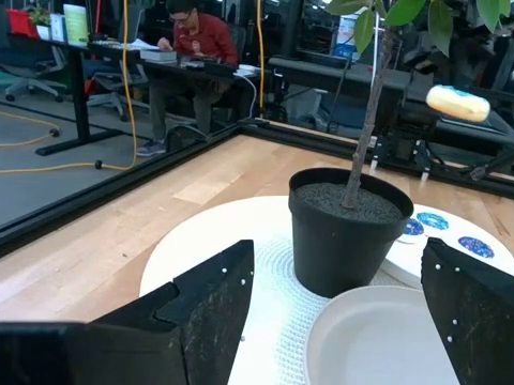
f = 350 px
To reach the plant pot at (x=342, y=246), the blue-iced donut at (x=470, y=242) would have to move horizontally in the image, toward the left.
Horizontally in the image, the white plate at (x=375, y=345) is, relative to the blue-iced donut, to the left.
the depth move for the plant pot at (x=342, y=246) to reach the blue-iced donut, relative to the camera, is farther
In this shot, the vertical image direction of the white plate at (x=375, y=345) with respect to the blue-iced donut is down.
